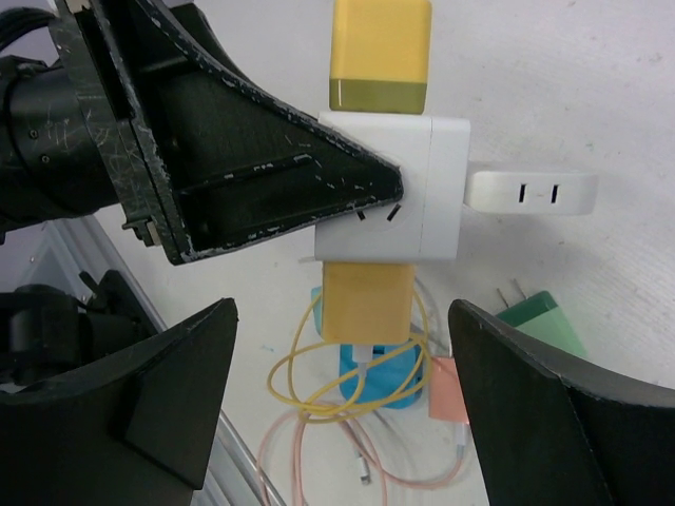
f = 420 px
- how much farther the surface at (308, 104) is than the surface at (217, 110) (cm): 27.5
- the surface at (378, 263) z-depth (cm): 17.1
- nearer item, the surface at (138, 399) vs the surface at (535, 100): surface at (138, 399)
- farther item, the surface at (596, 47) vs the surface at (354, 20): surface at (596, 47)
